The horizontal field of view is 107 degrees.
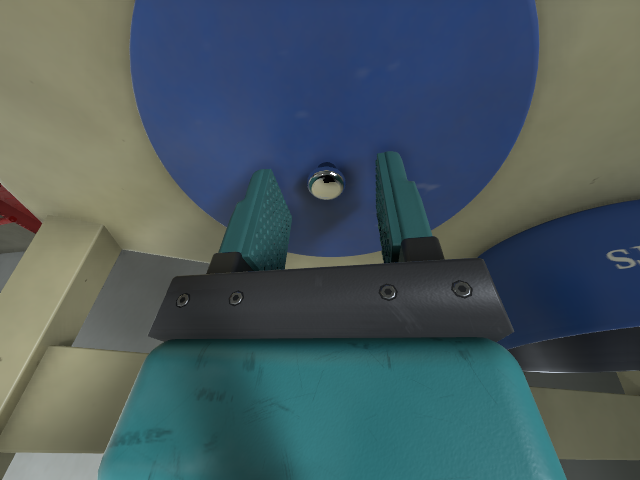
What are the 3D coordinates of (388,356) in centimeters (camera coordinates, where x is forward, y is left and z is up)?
(5.3, -1.5, -2.6)

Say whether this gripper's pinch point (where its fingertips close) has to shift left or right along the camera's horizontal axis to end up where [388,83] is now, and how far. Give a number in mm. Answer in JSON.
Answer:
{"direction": "right", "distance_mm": 25}

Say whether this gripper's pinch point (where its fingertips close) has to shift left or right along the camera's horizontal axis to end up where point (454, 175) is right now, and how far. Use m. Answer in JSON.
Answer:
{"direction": "right", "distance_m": 0.075}

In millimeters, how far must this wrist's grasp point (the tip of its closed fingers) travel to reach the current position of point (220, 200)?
81

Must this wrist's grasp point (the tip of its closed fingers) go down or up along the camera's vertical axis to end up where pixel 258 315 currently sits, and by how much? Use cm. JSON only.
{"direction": "down", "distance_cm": 4.8}

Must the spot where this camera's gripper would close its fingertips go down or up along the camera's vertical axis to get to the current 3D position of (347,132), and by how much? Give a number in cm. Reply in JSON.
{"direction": "up", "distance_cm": 2.7}

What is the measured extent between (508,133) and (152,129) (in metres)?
0.182

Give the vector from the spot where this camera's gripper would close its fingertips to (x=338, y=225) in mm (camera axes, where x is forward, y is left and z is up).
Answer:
(51, -10, -16)

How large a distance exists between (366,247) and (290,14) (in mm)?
155

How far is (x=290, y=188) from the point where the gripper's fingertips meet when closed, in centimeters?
3.3

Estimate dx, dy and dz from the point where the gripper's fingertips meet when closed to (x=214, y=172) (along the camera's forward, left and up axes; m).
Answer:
(0.016, 0.069, 0.014)

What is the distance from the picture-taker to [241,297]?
2.72 inches

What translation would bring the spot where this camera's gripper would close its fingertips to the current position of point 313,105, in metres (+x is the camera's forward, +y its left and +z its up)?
(-0.019, 0.007, 0.035)

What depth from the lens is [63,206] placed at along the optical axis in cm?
20.1

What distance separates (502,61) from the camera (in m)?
0.095

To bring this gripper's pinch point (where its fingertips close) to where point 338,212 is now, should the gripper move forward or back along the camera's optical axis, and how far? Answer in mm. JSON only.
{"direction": "forward", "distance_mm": 39}

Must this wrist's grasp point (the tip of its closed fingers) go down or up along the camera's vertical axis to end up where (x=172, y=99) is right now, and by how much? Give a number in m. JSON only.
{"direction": "up", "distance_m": 0.039}

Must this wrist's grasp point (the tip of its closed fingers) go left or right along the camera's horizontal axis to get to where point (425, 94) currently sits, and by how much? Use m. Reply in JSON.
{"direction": "right", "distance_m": 0.042}

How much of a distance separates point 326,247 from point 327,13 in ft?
0.488

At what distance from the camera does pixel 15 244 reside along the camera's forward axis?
107.3cm
